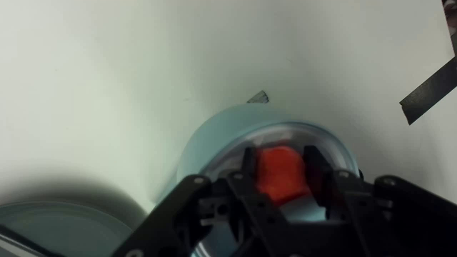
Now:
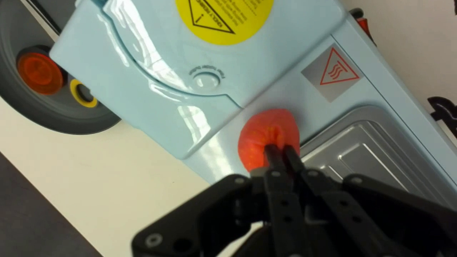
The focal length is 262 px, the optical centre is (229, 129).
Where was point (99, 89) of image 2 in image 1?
out of view
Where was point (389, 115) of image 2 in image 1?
out of view
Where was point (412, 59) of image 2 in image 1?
[389, 163]
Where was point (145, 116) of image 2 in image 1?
out of view
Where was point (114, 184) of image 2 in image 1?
out of view
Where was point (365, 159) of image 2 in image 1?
out of view
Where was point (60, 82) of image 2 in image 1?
out of view
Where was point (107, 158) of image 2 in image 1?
out of view
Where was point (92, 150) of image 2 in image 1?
out of view
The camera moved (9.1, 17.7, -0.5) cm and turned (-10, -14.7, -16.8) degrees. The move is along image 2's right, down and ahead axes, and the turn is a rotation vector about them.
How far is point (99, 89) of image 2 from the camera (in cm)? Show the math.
In image 1: out of view, so can't triangulate
Depth ≈ 21.2 cm
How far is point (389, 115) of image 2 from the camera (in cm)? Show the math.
In image 1: out of view, so can't triangulate
Depth ≈ 20.5 cm
